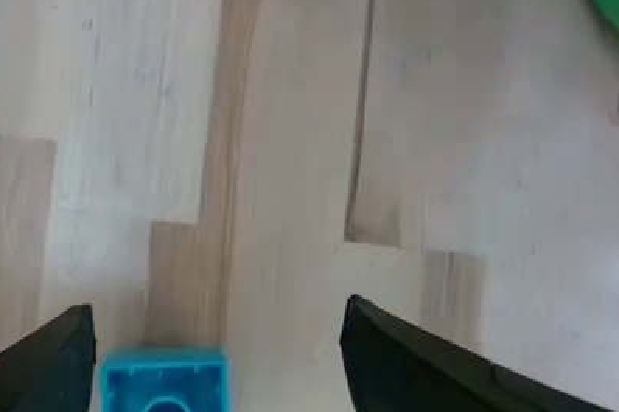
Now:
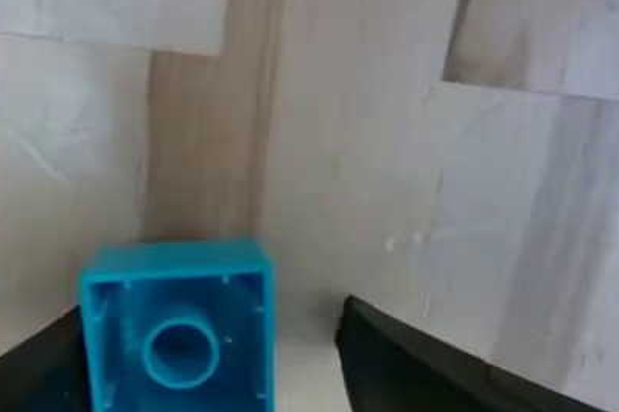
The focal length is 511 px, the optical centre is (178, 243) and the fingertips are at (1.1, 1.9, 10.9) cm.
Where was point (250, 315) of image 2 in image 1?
[213, 396]
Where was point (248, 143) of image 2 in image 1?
[215, 281]
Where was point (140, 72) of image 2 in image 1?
[145, 234]
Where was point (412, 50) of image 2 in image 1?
[323, 221]
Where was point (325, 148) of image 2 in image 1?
[268, 285]
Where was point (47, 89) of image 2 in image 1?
[82, 244]
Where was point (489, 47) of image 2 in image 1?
[373, 216]
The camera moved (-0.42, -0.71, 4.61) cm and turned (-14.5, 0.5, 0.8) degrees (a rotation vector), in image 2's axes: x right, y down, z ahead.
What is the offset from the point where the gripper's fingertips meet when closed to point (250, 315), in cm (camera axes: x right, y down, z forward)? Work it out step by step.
In image 1: (213, 396)
Lens distortion: small
With the camera's turn undone = (213, 396) rotated by (14.5, -0.5, -0.8) degrees = (208, 262)
Parallax in y = 262 - 315 = -53 px
Pixels from centre = 262 - 243 = 19 px
Depth = (focal length · move down - pixels from centre · move ahead) / parallax = (511 · (-0.71) - 19 · 4.61) / (-53) = (-362.81 - 87.59) / (-53) = -450.4 / (-53) = 8.5 cm
Right of the camera = (x - centre x) · depth / focal length = (250 - 178) · 8.5 / 511 = 1.2 cm
Down from the camera = (y - centre y) · depth / focal length = (315 - 243) · 8.5 / 511 = 1.2 cm
From the fingertips = (right, down, depth) - fingertips = (1.2, 1.2, 8.5) - (1.1, 1.9, 10.9) = (0.1, -0.7, -2.4) cm
Between the fingers? maybe
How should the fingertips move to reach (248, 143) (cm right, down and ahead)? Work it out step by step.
In image 1: (215, 281)
Lens distortion: small
With the camera's turn undone = (215, 281) rotated by (14.5, -0.5, -0.8) degrees = (211, 150)
Parallax in x = 211 - 248 = -37 px
Pixels from centre = 211 - 178 = 33 px
Depth = (focal length · move right - pixels from centre · move ahead) / parallax = (511 · (-0.42) - 33 · 4.61) / (-37) = (-214.62 - 152.13) / (-37) = -366.75 / (-37) = 9.9 cm
Right of the camera = (x - centre x) · depth / focal length = (248 - 178) · 9.9 / 511 = 1.4 cm
Down from the camera = (y - centre y) · depth / focal length = (143 - 243) · 9.9 / 511 = -1.9 cm
From the fingertips = (right, down, depth) - fingertips = (1.4, -1.9, 9.9) - (1.1, 1.9, 10.9) = (0.3, -3.8, -1.0) cm
Between the fingers? no
